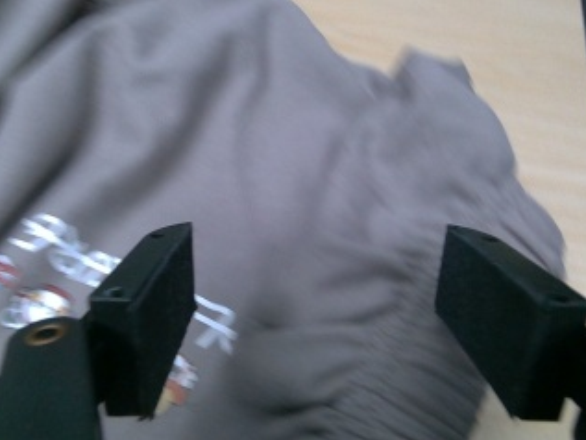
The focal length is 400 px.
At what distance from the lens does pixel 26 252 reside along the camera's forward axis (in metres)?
0.144

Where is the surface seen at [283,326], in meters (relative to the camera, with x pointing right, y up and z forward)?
(-0.003, -0.037, 0.138)

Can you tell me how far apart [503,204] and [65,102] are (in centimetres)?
19.9

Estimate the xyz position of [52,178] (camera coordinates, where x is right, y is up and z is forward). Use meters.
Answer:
(-0.105, 0.018, 0.170)

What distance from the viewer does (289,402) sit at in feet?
0.383

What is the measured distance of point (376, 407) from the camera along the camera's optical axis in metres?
0.111

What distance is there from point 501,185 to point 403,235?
0.050m

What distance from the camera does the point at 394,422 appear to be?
0.353ft

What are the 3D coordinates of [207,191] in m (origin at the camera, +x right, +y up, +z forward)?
(-0.037, 0.012, 0.172)

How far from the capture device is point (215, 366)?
0.413ft

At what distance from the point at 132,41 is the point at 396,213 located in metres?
0.162

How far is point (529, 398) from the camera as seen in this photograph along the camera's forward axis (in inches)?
2.87

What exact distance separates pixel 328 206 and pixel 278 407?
83 millimetres

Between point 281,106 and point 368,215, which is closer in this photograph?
point 368,215

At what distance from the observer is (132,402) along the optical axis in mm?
70

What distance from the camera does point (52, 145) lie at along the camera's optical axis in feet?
0.568

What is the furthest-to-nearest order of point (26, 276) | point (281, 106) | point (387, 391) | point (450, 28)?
point (450, 28)
point (281, 106)
point (26, 276)
point (387, 391)

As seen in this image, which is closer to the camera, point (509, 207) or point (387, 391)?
point (387, 391)

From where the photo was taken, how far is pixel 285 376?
12.0 cm

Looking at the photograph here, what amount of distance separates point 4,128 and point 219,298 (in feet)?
0.408

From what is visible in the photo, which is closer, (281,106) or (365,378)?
(365,378)

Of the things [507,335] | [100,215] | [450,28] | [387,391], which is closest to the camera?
[507,335]

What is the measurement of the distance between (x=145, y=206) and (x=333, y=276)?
0.084 metres
